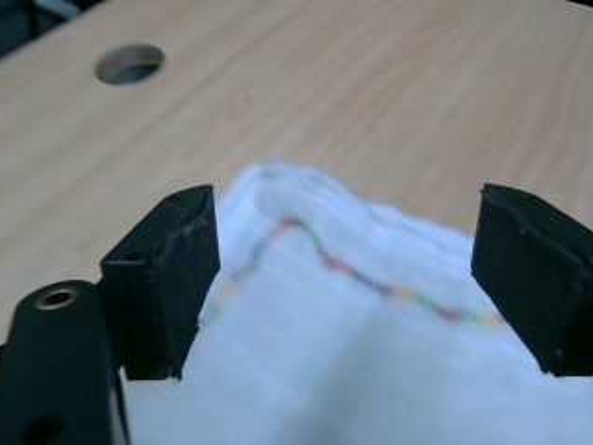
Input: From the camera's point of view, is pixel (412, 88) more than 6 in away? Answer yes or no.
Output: Yes
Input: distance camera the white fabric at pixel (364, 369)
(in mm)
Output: Seen from the camera, the white fabric at pixel (364, 369) lies at a depth of 165 mm.
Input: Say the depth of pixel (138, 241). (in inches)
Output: From the viewpoint of this photo, pixel (138, 241) is 3.0 in away.
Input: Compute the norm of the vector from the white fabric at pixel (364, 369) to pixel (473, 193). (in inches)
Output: The white fabric at pixel (364, 369) and pixel (473, 193) sit about 4.5 in from each other.
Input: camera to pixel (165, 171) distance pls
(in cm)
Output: The camera is separated from pixel (165, 171) by 23.6 cm.
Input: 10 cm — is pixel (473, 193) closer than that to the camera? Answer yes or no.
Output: No
